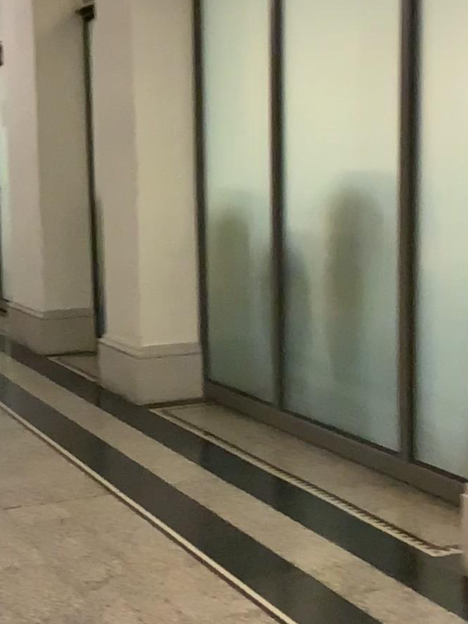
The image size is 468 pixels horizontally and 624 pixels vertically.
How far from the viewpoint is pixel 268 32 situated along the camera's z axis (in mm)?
4879

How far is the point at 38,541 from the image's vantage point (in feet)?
11.7

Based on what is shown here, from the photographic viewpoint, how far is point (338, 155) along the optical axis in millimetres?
4432

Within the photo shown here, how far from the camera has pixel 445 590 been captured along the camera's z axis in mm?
3160

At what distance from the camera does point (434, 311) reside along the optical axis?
397 centimetres

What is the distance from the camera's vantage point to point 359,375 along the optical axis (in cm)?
444

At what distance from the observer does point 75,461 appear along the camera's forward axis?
14.7ft

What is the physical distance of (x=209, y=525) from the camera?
3.71 metres
